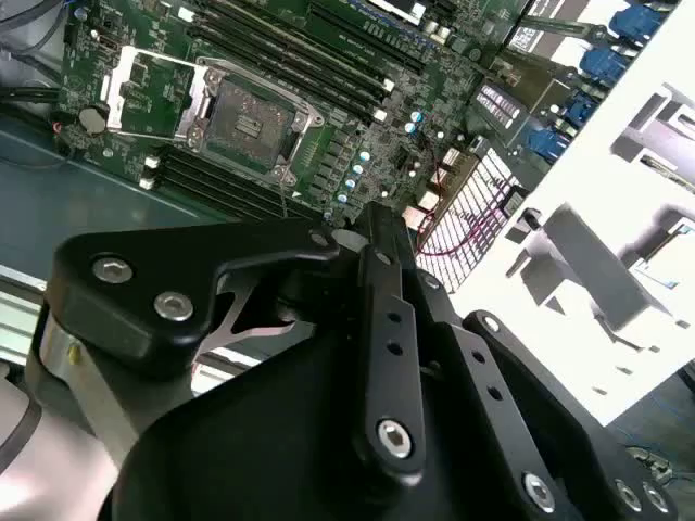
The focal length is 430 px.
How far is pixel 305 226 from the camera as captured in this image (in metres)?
0.12

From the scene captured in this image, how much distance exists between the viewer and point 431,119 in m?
0.33

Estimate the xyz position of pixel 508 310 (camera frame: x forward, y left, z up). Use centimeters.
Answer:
(45.2, -17.1, -5.5)

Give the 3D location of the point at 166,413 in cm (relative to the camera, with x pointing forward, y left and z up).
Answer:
(6.2, 2.6, -2.2)

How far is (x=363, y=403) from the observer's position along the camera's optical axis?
6.7 cm

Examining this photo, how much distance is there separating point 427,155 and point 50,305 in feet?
1.01

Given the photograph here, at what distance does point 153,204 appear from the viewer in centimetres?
36.1

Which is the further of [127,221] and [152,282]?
[127,221]

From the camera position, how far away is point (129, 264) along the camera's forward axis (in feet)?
0.25

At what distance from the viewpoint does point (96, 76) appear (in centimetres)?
32.5

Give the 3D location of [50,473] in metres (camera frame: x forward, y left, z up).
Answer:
(0.380, 0.264, -0.193)

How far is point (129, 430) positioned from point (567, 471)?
0.08 metres

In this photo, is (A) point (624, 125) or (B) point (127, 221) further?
(B) point (127, 221)

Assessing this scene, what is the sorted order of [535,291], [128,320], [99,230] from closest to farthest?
[128,320]
[99,230]
[535,291]

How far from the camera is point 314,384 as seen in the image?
0.248 ft

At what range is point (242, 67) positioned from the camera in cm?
31.5

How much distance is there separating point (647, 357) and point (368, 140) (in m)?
0.41

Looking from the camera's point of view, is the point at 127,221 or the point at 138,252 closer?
the point at 138,252

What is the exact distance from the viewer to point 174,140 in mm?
348

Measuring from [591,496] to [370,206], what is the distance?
10.6 cm

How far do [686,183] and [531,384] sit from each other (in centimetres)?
35.4

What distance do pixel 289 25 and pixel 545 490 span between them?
0.32 m

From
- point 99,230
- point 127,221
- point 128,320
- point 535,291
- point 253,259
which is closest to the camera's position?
point 128,320
